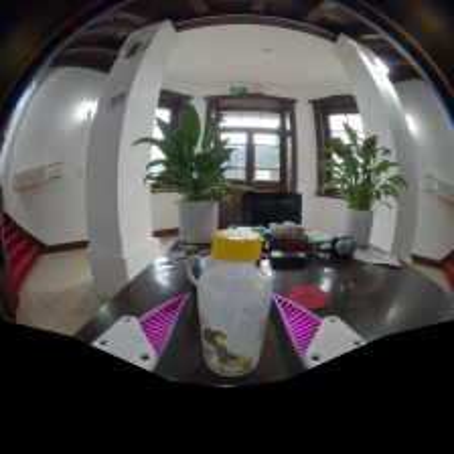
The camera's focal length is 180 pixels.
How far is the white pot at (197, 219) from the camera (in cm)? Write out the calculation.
Actual span: about 13.8 cm
Edge pixels: (181, 221), (217, 221)
Span in pixels = 217 - 181 = 36 px
Distance = focal length * actual span / span in pixels = 180 * 13.8 / 36 = 69.0 cm
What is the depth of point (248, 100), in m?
2.986
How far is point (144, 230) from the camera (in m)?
1.443
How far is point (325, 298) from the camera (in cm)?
29.3
